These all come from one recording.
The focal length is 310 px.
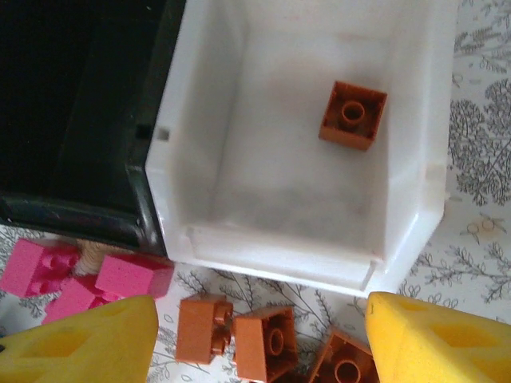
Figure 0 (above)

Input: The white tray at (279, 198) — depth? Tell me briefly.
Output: Approximately 20.2cm.
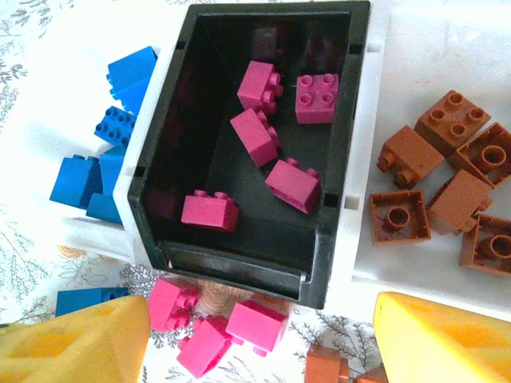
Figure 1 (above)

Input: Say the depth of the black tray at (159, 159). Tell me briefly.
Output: It's about 19.5cm away.
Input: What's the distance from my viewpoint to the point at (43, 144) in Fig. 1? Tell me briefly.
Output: Looks like 24.7cm.
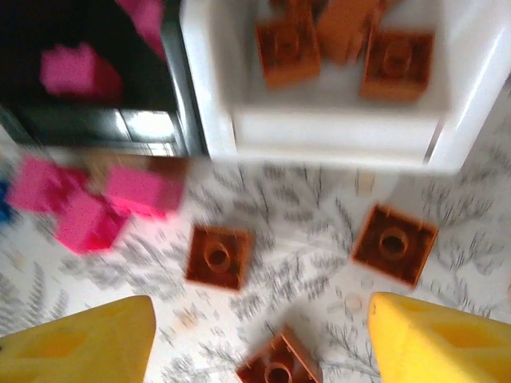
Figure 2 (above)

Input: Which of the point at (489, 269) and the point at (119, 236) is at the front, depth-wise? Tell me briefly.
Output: The closer one is the point at (489, 269).
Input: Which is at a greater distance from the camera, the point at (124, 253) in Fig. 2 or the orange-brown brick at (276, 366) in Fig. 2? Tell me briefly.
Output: The point at (124, 253) in Fig. 2.
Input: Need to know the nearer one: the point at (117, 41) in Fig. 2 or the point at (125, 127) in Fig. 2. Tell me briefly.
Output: The point at (125, 127) in Fig. 2, it seems.
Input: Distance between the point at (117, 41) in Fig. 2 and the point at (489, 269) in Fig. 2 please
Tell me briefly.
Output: Roughly 26.7cm in a straight line.
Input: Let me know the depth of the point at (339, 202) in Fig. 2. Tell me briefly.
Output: Its depth is about 17.8cm.
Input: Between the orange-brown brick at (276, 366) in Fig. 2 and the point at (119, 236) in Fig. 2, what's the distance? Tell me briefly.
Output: I'd say 12.2cm.
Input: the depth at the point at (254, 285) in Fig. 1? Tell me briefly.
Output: I'd say 19.6cm.
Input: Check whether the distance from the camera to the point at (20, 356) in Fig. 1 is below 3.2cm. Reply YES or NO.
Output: NO
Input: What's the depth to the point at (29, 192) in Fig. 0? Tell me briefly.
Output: 19.8cm, roughly.
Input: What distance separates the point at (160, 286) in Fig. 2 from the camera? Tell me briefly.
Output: About 19.1cm.
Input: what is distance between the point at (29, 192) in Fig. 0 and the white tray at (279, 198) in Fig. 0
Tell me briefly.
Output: I'd say 16.1cm.
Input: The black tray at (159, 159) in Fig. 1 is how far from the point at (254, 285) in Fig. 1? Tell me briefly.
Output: About 9.9cm apart.
